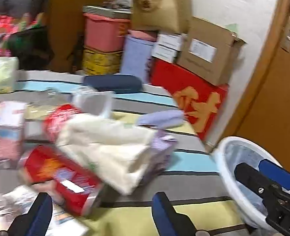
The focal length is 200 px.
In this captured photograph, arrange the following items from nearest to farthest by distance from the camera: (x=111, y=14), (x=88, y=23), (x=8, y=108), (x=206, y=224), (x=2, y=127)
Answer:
(x=2, y=127) → (x=8, y=108) → (x=206, y=224) → (x=111, y=14) → (x=88, y=23)

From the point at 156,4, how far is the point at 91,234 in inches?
36.76

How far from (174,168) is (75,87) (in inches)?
10.42

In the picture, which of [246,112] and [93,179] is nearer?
[93,179]

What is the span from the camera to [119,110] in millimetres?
383

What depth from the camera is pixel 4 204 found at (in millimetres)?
130

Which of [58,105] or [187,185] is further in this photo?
[187,185]

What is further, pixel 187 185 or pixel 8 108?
pixel 187 185

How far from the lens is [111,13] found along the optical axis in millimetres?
904

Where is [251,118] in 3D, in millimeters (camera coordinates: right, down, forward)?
(578, -14, 975)

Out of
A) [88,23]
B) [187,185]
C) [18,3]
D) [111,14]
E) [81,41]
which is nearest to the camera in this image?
[187,185]

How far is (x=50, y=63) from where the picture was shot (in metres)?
0.986

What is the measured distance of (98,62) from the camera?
1070 mm

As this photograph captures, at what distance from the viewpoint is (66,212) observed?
0.528 ft

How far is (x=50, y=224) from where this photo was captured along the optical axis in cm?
15.0

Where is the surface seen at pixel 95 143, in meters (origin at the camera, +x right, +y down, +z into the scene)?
(-0.049, 0.025, 0.194)

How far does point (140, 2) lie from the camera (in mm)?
859

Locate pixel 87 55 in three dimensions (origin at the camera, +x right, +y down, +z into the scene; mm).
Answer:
(-313, -366, 1086)

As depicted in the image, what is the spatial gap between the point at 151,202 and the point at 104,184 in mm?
82

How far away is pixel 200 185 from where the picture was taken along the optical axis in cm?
28.0

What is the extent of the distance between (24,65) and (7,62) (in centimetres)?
44.3

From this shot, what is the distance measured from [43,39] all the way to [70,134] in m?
0.774
